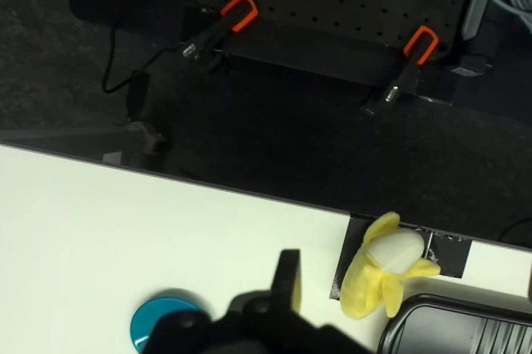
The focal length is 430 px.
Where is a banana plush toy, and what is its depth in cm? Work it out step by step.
Pixel: (387, 262)
Edges: (341, 309), (420, 235)
Span in pixels = sqrt((420 - 341)^2 + (309 - 235)^2) = 108 px
Actual span: about 11.8 cm
Distance from the camera = focal length * actual span / span in pixels = 430 * 11.8 / 108 = 47.0 cm
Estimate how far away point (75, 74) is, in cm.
124.6
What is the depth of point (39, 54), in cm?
123.0
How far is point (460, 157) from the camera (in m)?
1.269
